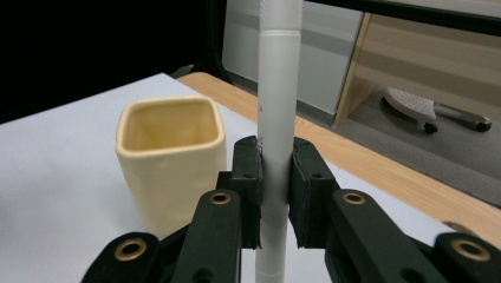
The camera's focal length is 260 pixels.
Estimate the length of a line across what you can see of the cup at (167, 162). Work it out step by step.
True span ≈ 7.8 cm
Opposite edges: (124, 177), (224, 144)
Span in pixels = √((224 - 124)² + (177 - 144)²) = 105 px
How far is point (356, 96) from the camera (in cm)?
153.8
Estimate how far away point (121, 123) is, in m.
0.206
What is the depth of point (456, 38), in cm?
99.7
